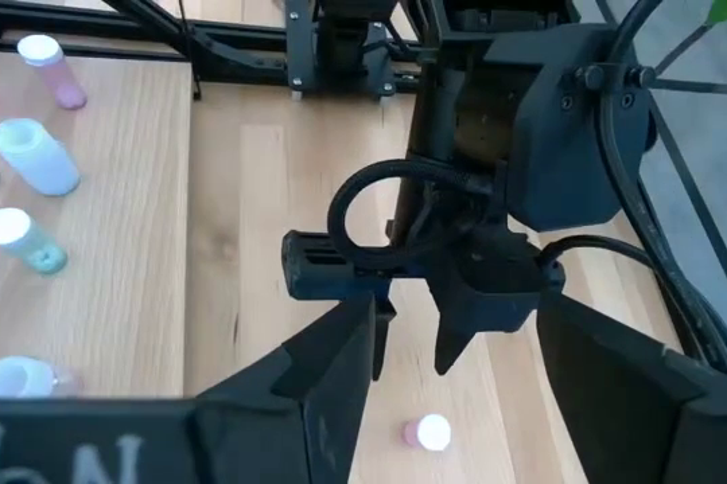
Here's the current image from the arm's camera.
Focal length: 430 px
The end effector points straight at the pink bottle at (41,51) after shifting 31.0 centimetres left and 7.7 centimetres up.
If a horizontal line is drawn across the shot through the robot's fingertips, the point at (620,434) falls below it.
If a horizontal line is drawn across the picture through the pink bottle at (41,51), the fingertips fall below it.
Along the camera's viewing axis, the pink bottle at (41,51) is 34.2 centimetres out.
